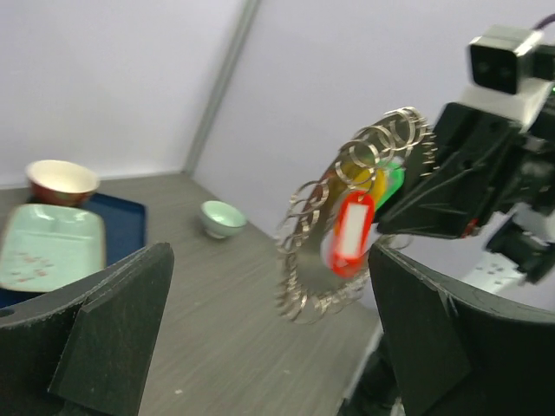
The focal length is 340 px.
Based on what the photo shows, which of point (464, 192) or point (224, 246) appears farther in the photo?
point (224, 246)

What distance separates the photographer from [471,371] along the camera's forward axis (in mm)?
73

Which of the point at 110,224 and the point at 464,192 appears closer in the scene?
the point at 464,192

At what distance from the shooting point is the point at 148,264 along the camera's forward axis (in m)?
0.120

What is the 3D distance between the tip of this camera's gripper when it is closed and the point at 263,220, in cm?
83.5

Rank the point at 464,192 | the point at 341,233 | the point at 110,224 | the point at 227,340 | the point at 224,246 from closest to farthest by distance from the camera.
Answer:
the point at 341,233 → the point at 464,192 → the point at 227,340 → the point at 110,224 → the point at 224,246

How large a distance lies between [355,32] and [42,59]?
0.651 metres

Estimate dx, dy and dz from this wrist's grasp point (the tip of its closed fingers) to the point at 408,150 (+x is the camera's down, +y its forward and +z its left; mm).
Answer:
(-52, 41, -76)

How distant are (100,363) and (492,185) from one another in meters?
0.285

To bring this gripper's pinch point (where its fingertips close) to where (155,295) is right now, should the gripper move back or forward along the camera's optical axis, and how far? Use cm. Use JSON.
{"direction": "back", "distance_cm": 2.2}

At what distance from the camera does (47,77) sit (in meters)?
0.618

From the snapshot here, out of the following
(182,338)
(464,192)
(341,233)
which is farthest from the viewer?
(182,338)

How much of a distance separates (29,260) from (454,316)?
593mm

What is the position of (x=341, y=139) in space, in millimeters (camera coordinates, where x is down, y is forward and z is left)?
(-176, 848, -157)

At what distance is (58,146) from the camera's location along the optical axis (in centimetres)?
70.5

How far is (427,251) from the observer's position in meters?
0.798

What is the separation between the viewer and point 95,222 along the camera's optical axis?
2.024 ft

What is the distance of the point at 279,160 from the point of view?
3.073 ft

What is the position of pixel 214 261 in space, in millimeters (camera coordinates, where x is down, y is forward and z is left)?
(109, 724, 135)

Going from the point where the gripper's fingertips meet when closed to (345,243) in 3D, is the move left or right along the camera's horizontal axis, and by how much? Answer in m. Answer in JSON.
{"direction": "right", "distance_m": 0.039}

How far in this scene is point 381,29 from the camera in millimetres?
769

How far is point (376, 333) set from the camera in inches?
30.03

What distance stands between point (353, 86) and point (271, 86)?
22.5 centimetres

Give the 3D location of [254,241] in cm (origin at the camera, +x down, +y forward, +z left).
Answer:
(8.1, 87.5, 6.1)

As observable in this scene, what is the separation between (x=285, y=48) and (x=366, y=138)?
80.0cm

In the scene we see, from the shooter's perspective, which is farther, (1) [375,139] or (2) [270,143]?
(2) [270,143]

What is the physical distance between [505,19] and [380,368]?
70.0cm
